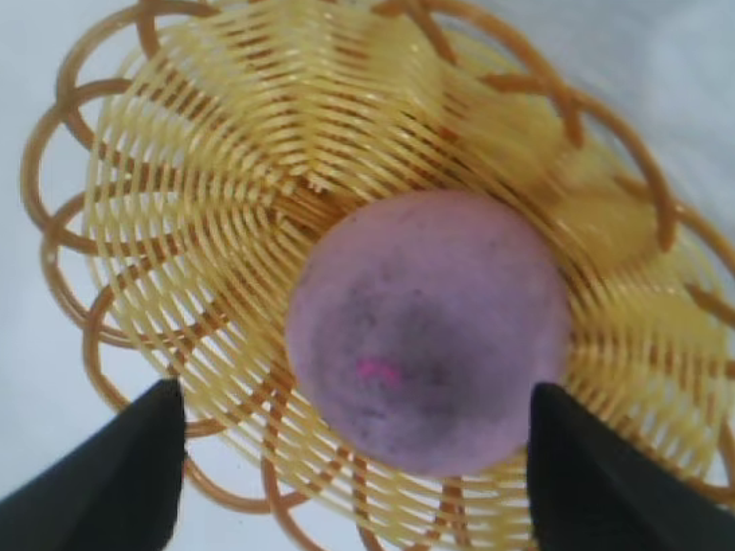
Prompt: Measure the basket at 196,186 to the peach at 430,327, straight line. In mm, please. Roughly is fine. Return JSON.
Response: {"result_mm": 77}

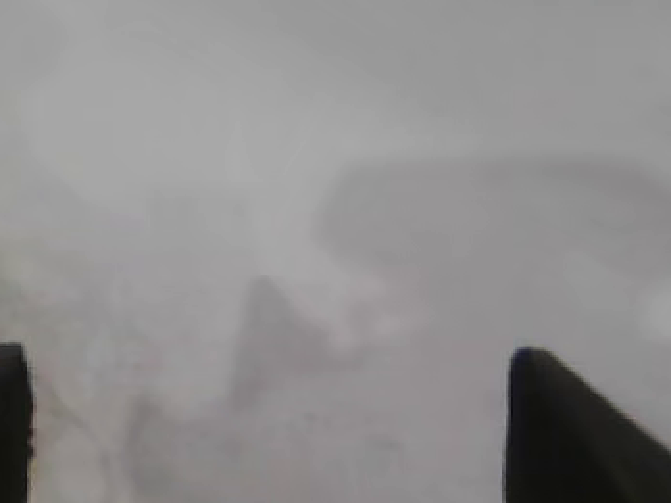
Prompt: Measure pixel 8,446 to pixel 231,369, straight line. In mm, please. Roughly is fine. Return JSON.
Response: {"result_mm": 132}

